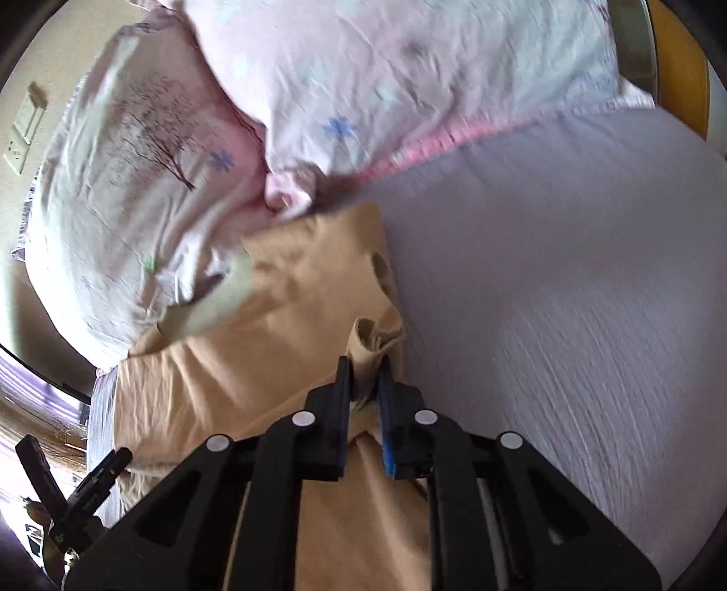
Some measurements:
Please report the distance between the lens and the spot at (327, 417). 0.080 meters.
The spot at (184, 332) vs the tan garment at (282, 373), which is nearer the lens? The tan garment at (282, 373).
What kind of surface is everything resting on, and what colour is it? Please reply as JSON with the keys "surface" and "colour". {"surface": "bed", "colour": "greyish purple"}
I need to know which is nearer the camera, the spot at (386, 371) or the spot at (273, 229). The spot at (386, 371).
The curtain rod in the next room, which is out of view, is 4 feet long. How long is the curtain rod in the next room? 4 feet
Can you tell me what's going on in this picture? A black gripper is pinching a fold of tan fabric that lies on a bed near some patterned pillows.
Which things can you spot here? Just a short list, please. Pillows, tan cloth, bed, black grippers, wall outlet
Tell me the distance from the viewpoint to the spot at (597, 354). 0.092 meters.
